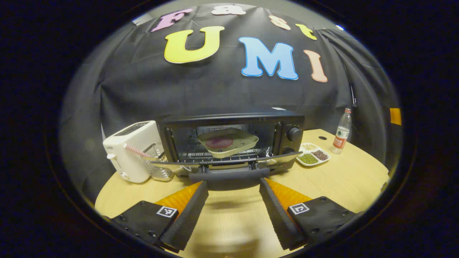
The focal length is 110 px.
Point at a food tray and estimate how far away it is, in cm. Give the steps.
Pixel: (244, 140)
Edge pixels: (205, 147), (256, 136)
Span in the image = √((256 − 205)² + (147 − 136)²) = 52 px
Physical span ≈ 15.1 cm
Distance from the camera = focal length × physical span / span in the image = 110 × 15.1 / 52 = 31.9 cm
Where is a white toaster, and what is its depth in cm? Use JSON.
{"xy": [139, 135], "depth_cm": 27.7}
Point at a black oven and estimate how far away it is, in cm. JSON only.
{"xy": [284, 133], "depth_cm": 25.8}
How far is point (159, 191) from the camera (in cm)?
23.3
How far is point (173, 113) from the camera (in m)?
0.55
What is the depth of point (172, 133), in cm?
25.0
